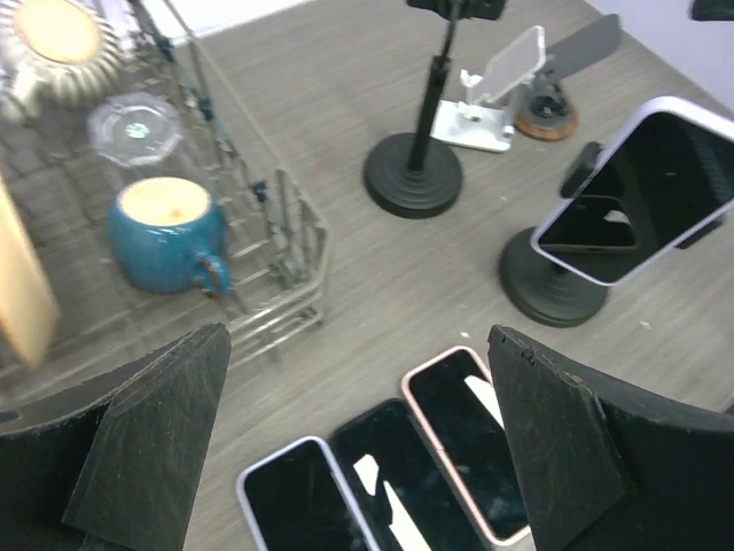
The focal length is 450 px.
Prompt: For my depth test, please say which of the surface at x=235, y=362 and the surface at x=681, y=164 is the farther object.
Response: surface at x=235, y=362

Prompt: Please report the distance between the lens and the surface at x=662, y=338. Use centimetres. Just the number.
Response: 43.9

Prompt: Which has the larger depth value, the surface at x=514, y=522 or the surface at x=229, y=310?
Response: surface at x=229, y=310

Prompt: Please tell me the depth of the surface at x=374, y=532 as seen from the camera. Use centimetres. Just the number.
Response: 33.6

Prompt: Tell me the distance from the viewpoint to the surface at x=449, y=424. Use centimetres. Just the number.
Response: 37.7

Prompt: Distance between the surface at x=514, y=522 and the surface at x=374, y=532 please
Use centimetres. Just the number.
Response: 11.0

